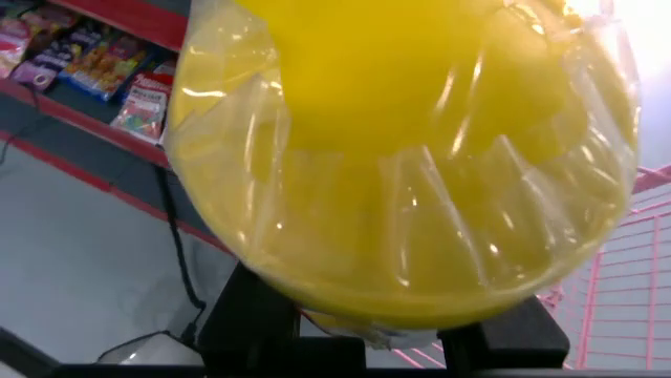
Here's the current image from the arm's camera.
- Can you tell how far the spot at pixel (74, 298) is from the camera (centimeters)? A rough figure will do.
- Approximately 111 cm.
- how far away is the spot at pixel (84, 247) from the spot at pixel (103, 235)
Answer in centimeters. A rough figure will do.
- Approximately 7 cm.
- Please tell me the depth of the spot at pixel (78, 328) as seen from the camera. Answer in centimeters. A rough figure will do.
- Approximately 107 cm.
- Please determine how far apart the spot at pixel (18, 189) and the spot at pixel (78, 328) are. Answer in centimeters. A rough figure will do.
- Approximately 58 cm.
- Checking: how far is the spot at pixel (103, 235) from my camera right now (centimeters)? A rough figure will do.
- Approximately 118 cm.
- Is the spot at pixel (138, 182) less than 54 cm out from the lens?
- No.
